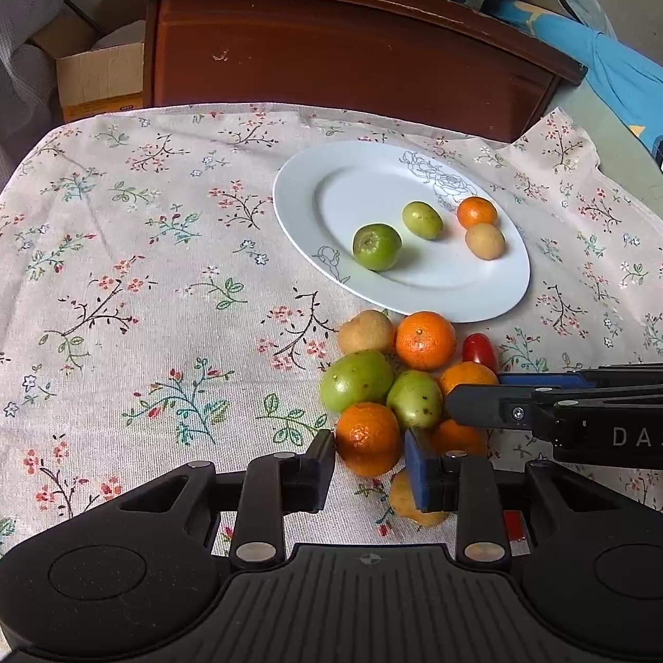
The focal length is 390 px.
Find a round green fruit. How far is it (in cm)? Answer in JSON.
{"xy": [360, 376], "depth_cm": 17.8}
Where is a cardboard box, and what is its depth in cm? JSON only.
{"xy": [99, 81], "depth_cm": 29.8}
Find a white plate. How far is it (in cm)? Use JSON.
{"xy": [331, 189], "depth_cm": 28.2}
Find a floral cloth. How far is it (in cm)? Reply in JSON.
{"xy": [139, 319], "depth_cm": 18.3}
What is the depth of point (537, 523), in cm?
7.5
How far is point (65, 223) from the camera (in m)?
0.199
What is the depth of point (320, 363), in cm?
20.2
